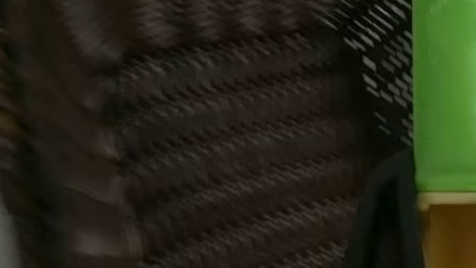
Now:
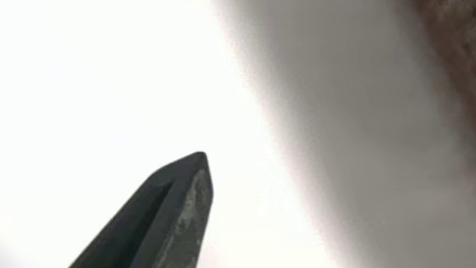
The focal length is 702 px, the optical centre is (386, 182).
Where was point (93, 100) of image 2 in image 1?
out of view
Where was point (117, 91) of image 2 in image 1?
out of view
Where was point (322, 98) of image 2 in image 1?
out of view
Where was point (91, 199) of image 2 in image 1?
out of view
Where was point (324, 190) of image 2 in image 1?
out of view
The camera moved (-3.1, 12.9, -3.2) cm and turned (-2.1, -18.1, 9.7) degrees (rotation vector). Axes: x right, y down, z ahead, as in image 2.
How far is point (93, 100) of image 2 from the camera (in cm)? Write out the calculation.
In image 1: out of view, so can't triangulate
Depth by eye ~ 33.5 cm
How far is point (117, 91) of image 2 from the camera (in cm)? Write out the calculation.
In image 1: out of view, so can't triangulate
Depth by eye ~ 33.7 cm
